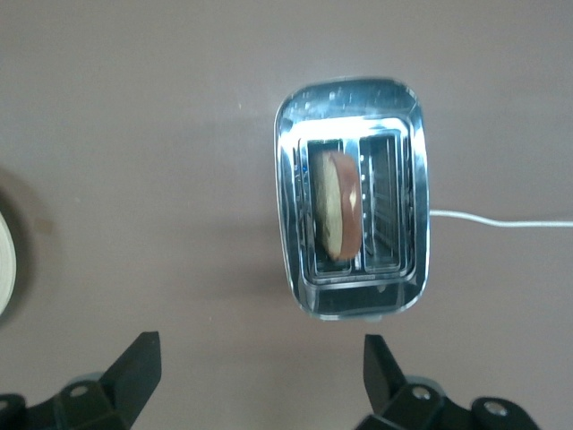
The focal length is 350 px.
How long is the toaster located at (x=349, y=103) in reality? [inches] No need to be exact. Just the number.
10
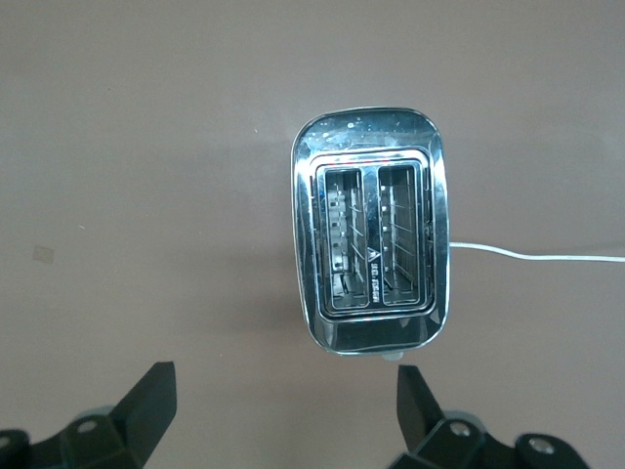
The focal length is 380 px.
How long is the chrome-topped toaster located at (x=371, y=230) in reality? [inches] No need to be exact. Just the number.
10
